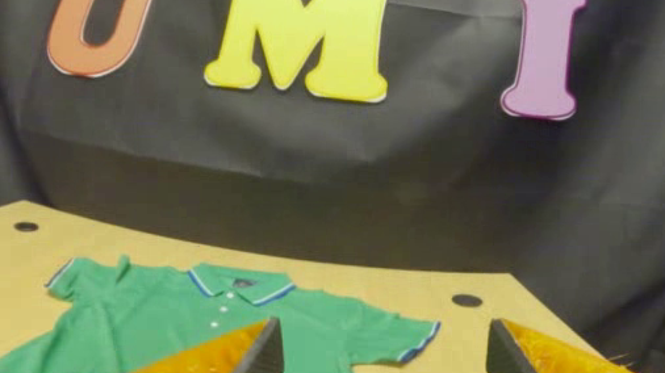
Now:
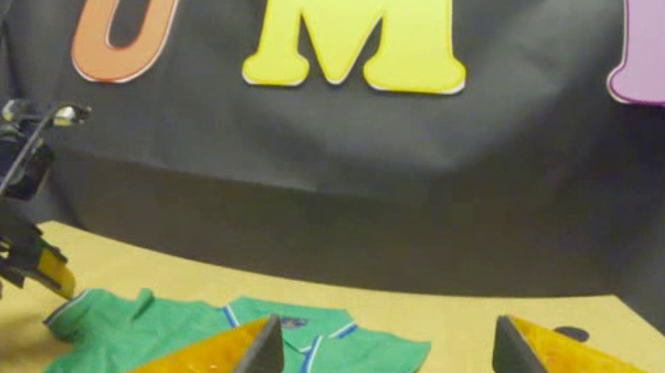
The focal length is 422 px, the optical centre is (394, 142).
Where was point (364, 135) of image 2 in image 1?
[302, 133]
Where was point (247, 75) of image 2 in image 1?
[208, 78]
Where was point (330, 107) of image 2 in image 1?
[276, 108]
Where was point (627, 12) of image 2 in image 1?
[523, 42]
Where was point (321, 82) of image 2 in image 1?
[270, 87]
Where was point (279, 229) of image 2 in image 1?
[229, 208]
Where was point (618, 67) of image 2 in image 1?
[510, 87]
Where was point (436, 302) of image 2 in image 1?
[360, 271]
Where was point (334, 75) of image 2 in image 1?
[281, 82]
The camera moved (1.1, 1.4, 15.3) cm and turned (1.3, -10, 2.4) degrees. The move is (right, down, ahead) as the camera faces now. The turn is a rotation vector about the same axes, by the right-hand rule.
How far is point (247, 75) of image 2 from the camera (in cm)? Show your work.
Match in image 1: (208, 78)
Lens distortion: too large to triangulate
Depth by eye ~ 64.0 cm
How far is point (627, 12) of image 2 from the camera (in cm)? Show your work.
Match in image 1: (523, 42)
Lens distortion: too large to triangulate
Depth by eye ~ 52.9 cm
